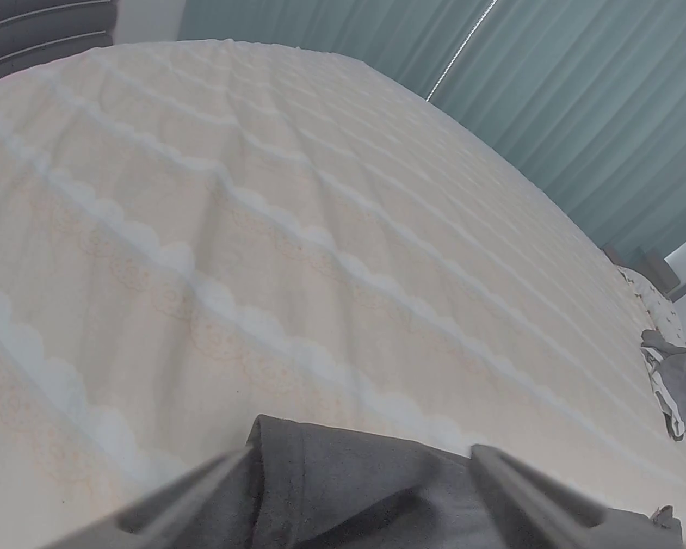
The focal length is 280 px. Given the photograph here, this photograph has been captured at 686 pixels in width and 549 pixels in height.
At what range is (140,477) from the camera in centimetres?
7.1

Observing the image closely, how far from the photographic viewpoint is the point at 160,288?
4.75 inches

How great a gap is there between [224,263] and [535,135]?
5.194 feet

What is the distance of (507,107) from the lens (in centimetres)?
114.6

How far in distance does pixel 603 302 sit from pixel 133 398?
78.2 cm

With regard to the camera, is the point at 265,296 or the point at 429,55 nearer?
the point at 265,296

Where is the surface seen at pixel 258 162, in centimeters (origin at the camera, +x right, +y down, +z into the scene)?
(-6.9, -9.2, 22.2)

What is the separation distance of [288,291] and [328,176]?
5.45 inches

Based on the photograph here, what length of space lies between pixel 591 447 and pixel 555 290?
0.771 feet

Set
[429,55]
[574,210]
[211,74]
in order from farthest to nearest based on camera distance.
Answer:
[574,210], [429,55], [211,74]

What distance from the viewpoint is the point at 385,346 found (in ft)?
0.514

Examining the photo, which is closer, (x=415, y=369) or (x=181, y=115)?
(x=415, y=369)

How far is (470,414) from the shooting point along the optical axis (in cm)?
15.0

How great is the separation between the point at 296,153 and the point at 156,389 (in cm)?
22.5

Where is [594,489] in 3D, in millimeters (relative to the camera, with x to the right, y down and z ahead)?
(225, 184, 148)

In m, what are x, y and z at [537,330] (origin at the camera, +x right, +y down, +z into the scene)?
(0.202, 0.054, 0.252)

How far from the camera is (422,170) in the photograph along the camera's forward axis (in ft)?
1.253

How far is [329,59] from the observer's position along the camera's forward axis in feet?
2.464

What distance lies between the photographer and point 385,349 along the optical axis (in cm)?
15.6

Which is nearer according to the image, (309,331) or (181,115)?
(309,331)

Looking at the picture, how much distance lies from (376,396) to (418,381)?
0.032 metres

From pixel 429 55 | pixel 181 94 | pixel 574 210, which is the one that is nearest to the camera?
pixel 181 94

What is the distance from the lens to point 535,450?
15.1 cm
